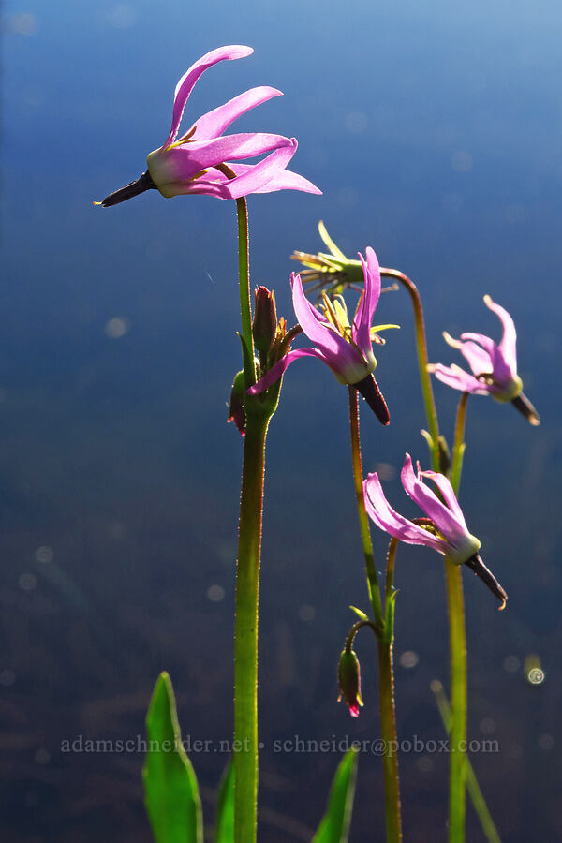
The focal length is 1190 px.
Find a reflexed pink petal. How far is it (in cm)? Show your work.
Location: (223, 151)
Opposite edges: (169, 161), (295, 140)
Apparent span = √((295 - 169)² + (161 - 140)²) = 128 px
Actual span ≈ 1.4 cm
Depth = focal length · actual span / apparent span = 1190 · 1.4 / 128 = 13.0 cm
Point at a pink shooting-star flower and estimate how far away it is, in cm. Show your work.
Location: (216, 148)
Opposite edges: (96, 202), (293, 139)
Apparent span = √((293 - 96)² + (202 - 139)²) = 207 px
Actual span ≈ 2.4 cm
Depth = focal length · actual span / apparent span = 1190 · 2.4 / 207 = 13.8 cm
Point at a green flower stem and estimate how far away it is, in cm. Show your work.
Location: (380, 637)
Opposite edges: (350, 386), (399, 839)
Apparent span = √((399 - 350)² + (839 - 386)²) = 456 px
Actual span ≈ 5.7 cm
Depth = focal length · actual span / apparent span = 1190 · 5.7 / 456 = 14.9 cm
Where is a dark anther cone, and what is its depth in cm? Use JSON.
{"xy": [129, 190], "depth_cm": 13.9}
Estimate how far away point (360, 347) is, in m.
0.141
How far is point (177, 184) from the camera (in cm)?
13.6
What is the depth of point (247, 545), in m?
0.142
